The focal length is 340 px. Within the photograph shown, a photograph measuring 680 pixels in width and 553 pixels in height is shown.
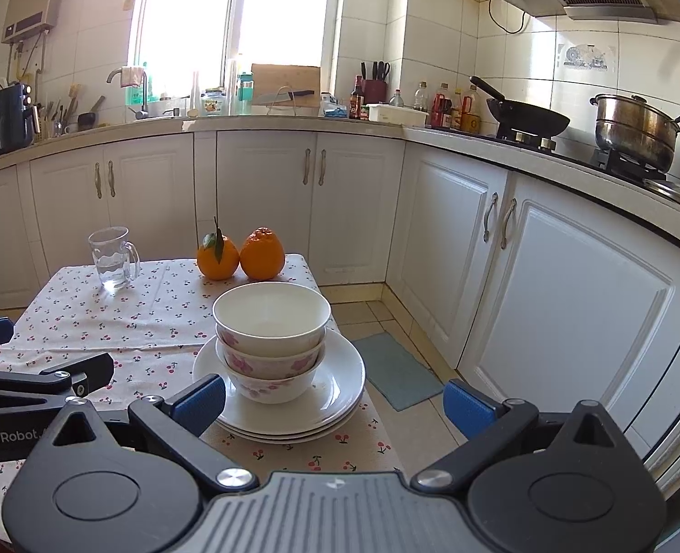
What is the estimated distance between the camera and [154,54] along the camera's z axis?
51.11 inches

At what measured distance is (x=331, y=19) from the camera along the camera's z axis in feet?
4.81

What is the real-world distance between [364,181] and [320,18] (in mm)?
1057

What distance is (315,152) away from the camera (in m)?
1.25

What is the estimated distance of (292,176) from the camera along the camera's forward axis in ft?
4.16

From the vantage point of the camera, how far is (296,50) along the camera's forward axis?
1.52 metres

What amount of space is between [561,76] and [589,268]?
95.4cm

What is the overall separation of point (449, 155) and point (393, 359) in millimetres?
774

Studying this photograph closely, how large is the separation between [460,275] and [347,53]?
4.318 feet

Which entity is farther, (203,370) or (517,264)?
(517,264)

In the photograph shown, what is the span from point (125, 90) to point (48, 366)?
1575 millimetres

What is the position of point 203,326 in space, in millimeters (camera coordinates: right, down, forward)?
(-197, 70, 459)

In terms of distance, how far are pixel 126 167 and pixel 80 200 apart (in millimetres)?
246

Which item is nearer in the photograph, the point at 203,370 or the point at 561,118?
the point at 203,370

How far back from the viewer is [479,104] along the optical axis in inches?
57.60

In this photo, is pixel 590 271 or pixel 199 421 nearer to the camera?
pixel 199 421

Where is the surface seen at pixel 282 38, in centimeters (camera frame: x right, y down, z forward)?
(-30.0, -128.1, 147.4)

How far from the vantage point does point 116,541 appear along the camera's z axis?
28 millimetres

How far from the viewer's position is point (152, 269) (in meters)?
0.59

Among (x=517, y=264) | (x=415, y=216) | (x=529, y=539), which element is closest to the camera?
(x=529, y=539)

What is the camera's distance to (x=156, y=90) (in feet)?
4.50

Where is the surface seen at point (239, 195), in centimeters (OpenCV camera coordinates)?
(-38.5, -31.6, 124.5)

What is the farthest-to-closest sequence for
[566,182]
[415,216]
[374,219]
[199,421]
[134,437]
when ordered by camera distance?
[374,219]
[415,216]
[566,182]
[199,421]
[134,437]
